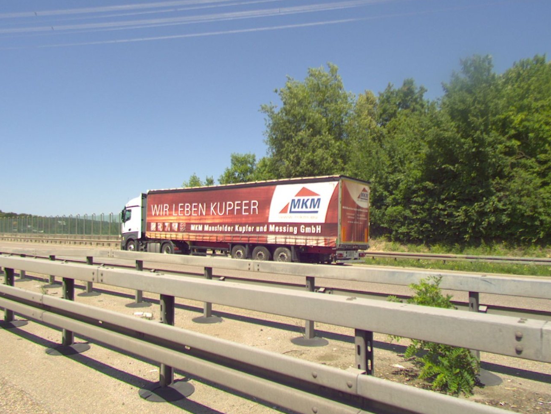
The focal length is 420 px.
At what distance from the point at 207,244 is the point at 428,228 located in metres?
13.7

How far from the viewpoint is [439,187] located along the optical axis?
26010 mm

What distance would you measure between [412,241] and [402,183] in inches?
98.1

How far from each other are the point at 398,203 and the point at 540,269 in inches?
331

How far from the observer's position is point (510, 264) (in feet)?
66.9

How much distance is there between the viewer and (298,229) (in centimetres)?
1834

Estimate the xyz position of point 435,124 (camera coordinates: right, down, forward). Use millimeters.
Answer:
(9357, -4711, 25479)

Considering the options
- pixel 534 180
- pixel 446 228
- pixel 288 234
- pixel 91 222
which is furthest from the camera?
pixel 91 222

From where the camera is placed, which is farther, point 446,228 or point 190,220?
point 446,228

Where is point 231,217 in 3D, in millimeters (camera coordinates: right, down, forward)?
(-2203, 499, 20975)

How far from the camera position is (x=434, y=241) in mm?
27149

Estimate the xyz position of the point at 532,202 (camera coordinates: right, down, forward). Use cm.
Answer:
(1342, -22, 2283)

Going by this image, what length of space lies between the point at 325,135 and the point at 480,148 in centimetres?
1007

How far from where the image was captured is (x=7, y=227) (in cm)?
6610

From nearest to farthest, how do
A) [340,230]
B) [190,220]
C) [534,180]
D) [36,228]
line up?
[340,230] < [190,220] < [534,180] < [36,228]

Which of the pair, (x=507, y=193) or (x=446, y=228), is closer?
(x=507, y=193)

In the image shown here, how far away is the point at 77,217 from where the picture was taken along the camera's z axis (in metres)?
50.9

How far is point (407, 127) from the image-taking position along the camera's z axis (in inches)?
1280

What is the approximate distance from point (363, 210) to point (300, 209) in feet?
9.77

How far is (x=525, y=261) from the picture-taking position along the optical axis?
20233 millimetres

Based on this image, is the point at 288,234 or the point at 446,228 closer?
the point at 288,234

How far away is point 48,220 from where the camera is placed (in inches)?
2197

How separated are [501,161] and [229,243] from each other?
16.1m
